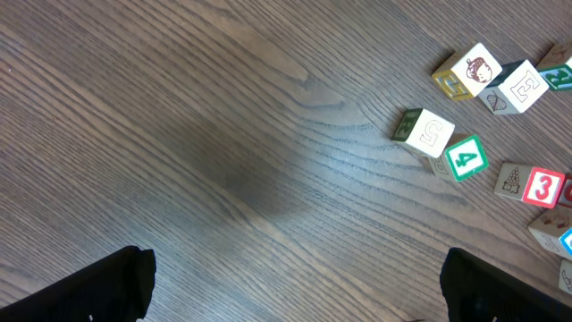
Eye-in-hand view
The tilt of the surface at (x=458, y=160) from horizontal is 1°.
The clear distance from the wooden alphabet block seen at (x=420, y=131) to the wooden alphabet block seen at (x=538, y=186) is 74mm.
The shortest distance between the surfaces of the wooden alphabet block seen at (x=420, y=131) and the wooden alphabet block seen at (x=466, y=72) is 24mm.
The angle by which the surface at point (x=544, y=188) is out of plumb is 89°.
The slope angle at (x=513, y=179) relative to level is 89°.
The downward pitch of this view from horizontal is 83°.
